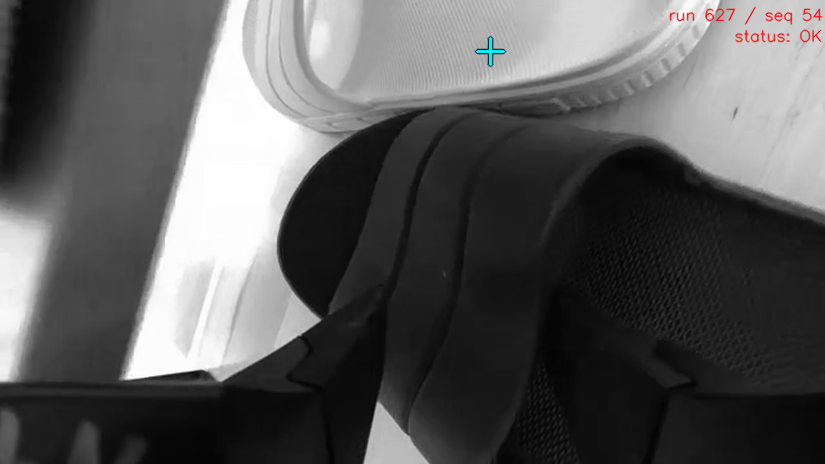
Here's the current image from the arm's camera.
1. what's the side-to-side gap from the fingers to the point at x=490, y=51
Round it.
Right: 1 in.
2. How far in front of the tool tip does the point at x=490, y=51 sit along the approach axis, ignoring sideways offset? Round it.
4 in.
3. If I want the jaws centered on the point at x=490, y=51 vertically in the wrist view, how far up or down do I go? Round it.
Up: 3 in.
